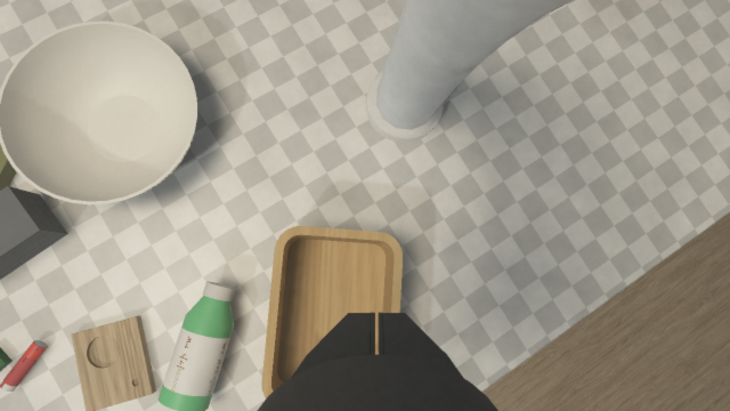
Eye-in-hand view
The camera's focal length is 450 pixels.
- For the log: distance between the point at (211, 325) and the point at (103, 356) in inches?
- Approx. 5.0 inches
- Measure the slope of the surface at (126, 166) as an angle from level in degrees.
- Approx. 11°
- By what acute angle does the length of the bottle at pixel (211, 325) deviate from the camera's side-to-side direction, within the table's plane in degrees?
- Approx. 75°
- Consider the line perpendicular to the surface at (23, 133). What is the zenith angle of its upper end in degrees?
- Approx. 63°
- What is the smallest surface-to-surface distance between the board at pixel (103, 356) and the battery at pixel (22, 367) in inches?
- Approx. 1.1 inches
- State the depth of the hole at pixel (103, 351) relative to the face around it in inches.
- Approx. 0.2 inches
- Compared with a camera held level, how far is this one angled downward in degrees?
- Approx. 80°
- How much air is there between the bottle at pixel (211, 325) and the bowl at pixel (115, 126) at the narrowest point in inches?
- Approx. 4.2 inches
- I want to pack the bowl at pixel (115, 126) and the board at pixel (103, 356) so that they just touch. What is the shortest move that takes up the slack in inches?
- Approx. 4.7 inches
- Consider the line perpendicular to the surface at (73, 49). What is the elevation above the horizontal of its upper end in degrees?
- Approx. 27°
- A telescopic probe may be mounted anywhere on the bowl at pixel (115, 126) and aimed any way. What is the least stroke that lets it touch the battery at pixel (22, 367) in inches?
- Approx. 5.9 inches
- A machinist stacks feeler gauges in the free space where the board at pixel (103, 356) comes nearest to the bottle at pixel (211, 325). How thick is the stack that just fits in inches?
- Approx. 0.5 inches
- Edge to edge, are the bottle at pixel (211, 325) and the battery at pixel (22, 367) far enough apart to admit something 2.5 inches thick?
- Yes
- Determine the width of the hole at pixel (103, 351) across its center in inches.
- Approx. 1.3 inches
